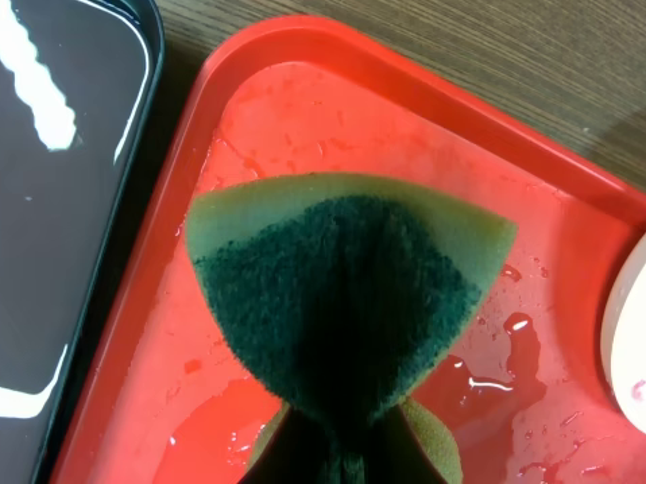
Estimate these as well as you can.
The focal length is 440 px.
camera depth of the spot at 22,255 (m):
0.176
camera depth of the spot at 623,399 (m):
0.248
camera depth of the spot at 425,387 (m):
0.230
camera depth of the spot at 201,188 (m):
0.186
